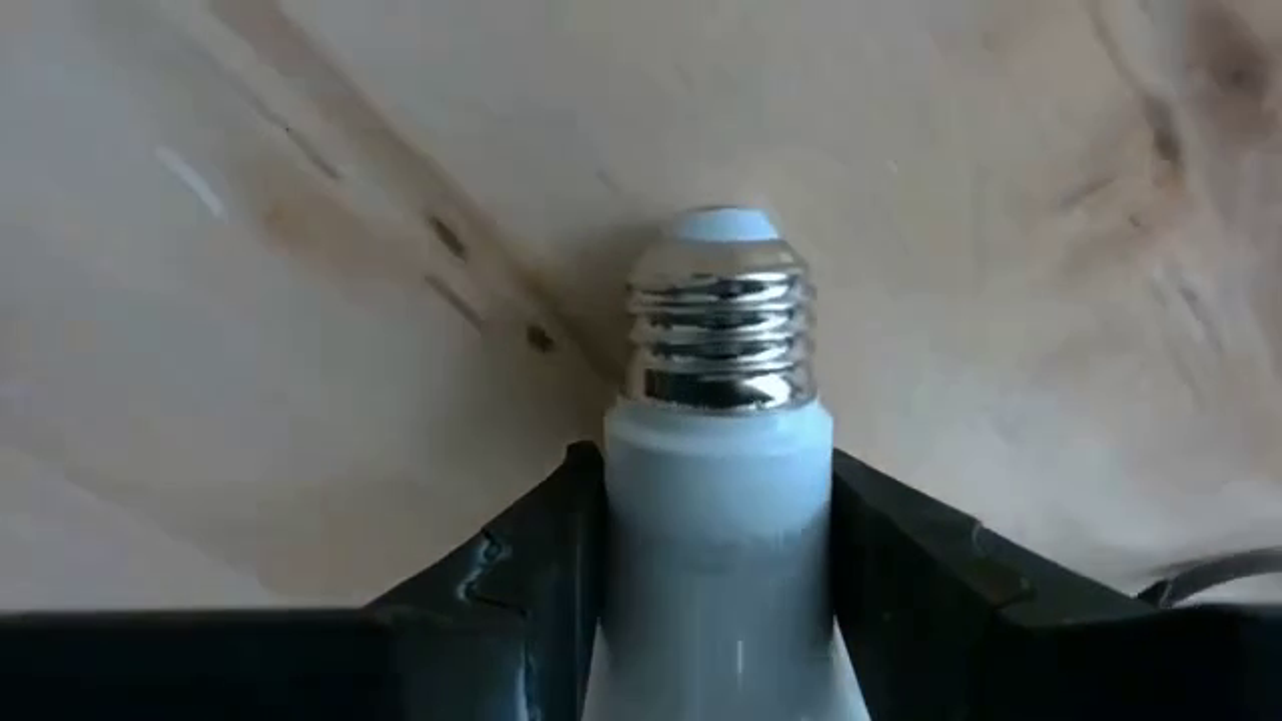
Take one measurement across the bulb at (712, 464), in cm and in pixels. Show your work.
Actual size ≈ 2.9 cm
Endpoints: (607, 464), (830, 464)
Size in pixels = 830 − 607 = 223 px
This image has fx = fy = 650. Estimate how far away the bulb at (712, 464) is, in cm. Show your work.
Depth = focal length × actual size / size in pixels = 650 × 2.9 / 223 = 8.5 cm
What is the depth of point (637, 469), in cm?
8.2
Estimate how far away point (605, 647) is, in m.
0.089
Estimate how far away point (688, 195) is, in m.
0.090
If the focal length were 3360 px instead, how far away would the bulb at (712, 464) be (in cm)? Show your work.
Depth = focal length × actual size / size in pixels = 3360 × 2.9 / 223 = 43.7 cm
